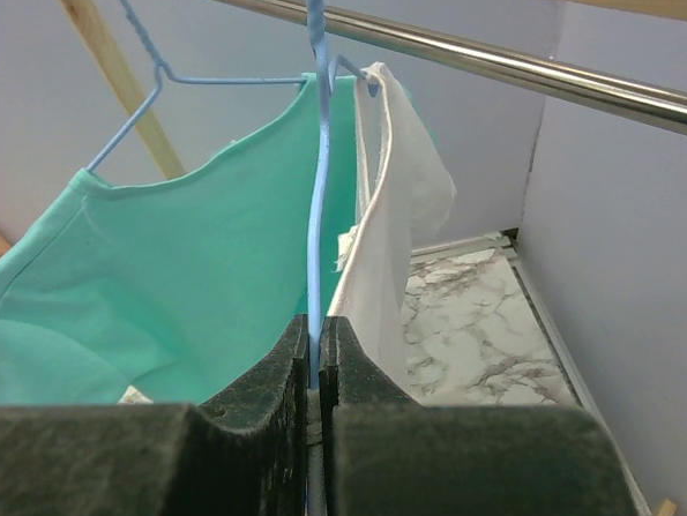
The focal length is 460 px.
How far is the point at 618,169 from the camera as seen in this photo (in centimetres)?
50.9

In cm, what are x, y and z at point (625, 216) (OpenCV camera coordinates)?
(31.9, -4.7, 51.3)

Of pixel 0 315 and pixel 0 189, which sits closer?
pixel 0 315

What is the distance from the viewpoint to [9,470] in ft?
0.102

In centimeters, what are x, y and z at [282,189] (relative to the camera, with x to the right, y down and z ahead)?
(-5.7, -6.3, 42.2)

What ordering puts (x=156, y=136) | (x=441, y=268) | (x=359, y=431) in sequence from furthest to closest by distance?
(x=441, y=268)
(x=156, y=136)
(x=359, y=431)

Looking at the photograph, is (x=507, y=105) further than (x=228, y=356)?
Yes

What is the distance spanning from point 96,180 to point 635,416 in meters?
0.638

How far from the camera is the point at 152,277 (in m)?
0.395

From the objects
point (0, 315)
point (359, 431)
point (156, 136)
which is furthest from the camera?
point (156, 136)

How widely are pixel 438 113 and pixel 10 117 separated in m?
0.552

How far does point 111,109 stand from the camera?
1.864 ft

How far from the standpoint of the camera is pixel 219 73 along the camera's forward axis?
1.814ft

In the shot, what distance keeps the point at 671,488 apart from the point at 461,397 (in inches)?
9.98

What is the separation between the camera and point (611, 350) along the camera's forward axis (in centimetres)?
59.0

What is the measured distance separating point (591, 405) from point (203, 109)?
662mm

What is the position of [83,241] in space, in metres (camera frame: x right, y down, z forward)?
(-0.193, -0.012, 0.333)

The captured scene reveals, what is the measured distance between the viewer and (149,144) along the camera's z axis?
48.1 cm

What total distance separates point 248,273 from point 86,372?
0.170 m

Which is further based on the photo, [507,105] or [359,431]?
[507,105]

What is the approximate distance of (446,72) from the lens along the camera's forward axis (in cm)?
59.2

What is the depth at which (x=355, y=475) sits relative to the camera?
32 millimetres

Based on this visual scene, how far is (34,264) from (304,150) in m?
0.232
